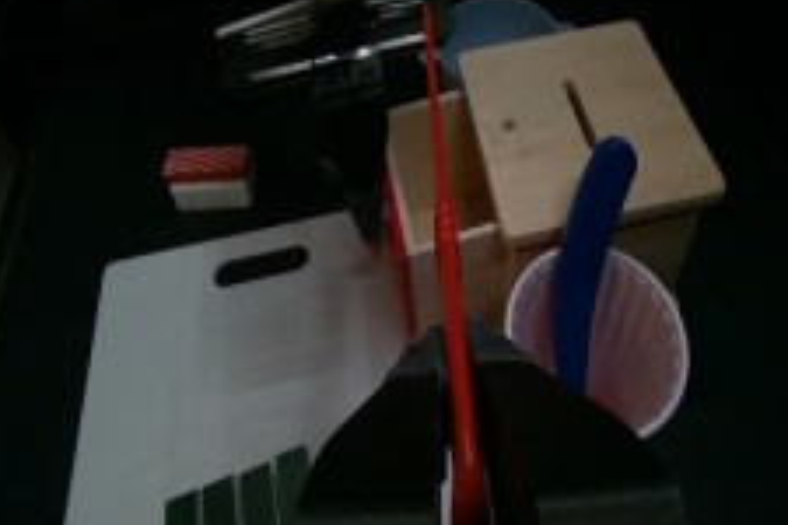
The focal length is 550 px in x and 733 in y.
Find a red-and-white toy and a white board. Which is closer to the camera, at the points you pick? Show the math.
Red-and-white toy: at (208, 169), depth ≈ 49.3 cm
White board: at (155, 397), depth ≈ 41.8 cm
Depths: 41.8 < 49.3
Closer: white board
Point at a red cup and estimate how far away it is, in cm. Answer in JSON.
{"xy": [593, 348], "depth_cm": 36.2}
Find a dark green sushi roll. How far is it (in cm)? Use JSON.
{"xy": [239, 523], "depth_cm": 33.4}
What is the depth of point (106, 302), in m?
0.46
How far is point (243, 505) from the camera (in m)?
0.34
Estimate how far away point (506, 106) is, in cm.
39.5
